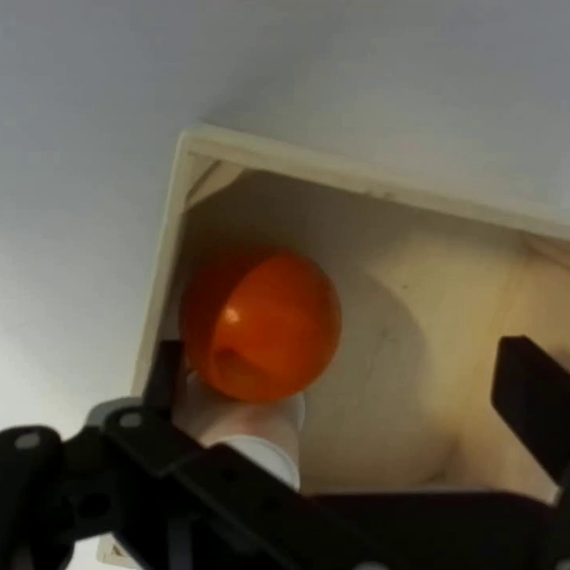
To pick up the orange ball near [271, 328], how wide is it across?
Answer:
About 48 millimeters across.
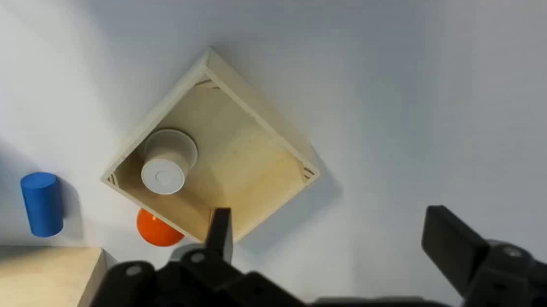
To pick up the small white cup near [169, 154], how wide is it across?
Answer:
About 44 millimeters across.
